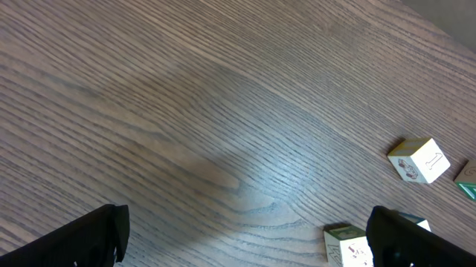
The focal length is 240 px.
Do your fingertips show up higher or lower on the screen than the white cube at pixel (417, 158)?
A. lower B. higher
A

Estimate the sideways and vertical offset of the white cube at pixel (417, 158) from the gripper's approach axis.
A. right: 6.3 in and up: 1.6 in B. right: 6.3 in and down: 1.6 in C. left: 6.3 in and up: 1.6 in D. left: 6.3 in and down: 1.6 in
B

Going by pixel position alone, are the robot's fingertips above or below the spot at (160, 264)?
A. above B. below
A

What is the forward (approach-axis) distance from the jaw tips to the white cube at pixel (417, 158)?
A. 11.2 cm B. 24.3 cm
A

